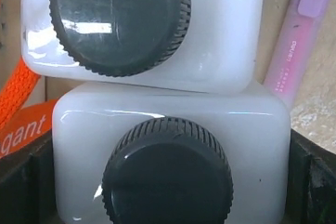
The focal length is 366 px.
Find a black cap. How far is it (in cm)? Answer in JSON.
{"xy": [168, 182], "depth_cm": 8.9}
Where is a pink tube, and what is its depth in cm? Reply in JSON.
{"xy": [303, 19], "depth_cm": 24.1}
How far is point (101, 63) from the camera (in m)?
0.091
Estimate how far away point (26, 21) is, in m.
0.114
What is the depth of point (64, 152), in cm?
11.0
